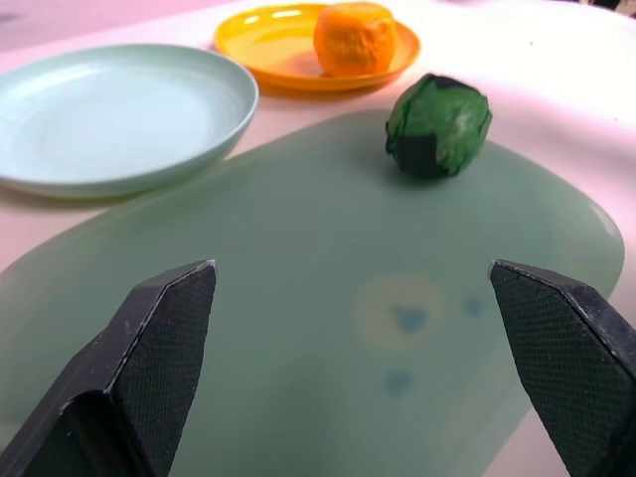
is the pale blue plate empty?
Yes, there's nothing on the pale blue plate.
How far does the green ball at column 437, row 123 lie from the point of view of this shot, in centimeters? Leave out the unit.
21.5
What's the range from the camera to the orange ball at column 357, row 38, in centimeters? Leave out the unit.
31.2
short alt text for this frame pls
Gripper above a mat with plates and wrapped balls nearby
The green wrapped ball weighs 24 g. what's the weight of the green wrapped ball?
24 g
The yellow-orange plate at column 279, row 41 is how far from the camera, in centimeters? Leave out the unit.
40.2
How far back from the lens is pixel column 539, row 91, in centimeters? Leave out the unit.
35.0
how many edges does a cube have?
12 edges
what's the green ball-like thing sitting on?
a flat, dull green mat
